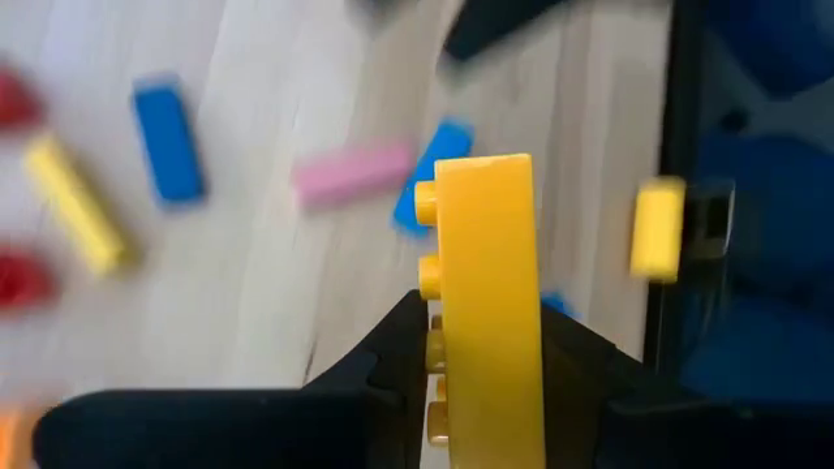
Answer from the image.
Input: In the camera view, which way is the pink bar from the long yellow block at (x=97, y=236): left or right?
A. right B. left
Output: A. right
Input: Does the pink bar measure less than 1cm in width?
A. Yes B. No
Output: B. No
